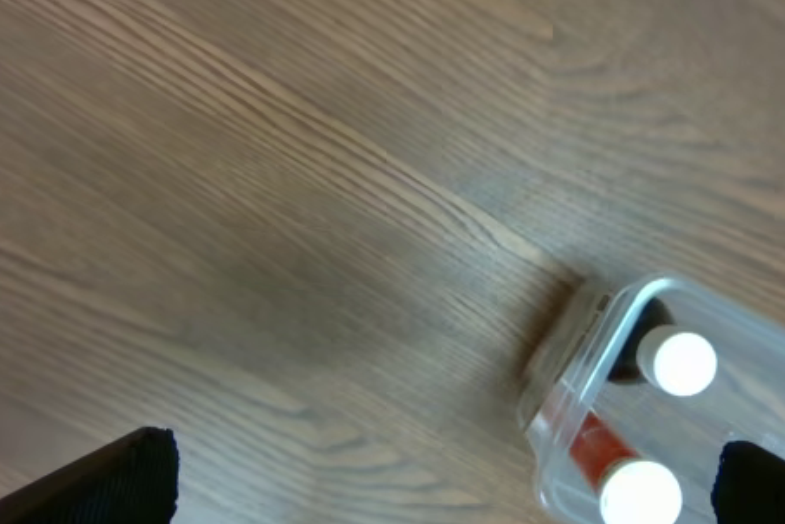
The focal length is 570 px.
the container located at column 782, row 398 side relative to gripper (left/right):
Right
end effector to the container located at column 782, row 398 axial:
23.7 cm
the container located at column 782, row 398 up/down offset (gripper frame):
Down: 18.4 cm
